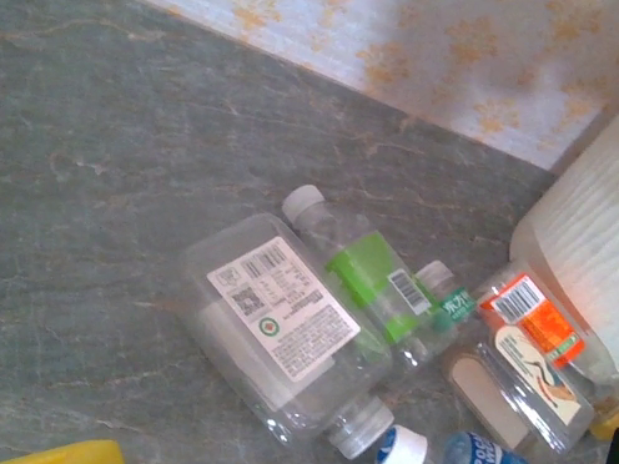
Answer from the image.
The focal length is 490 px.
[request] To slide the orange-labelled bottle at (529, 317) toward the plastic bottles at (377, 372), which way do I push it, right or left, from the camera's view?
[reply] Left
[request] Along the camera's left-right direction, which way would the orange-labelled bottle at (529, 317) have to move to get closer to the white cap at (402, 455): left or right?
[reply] Left
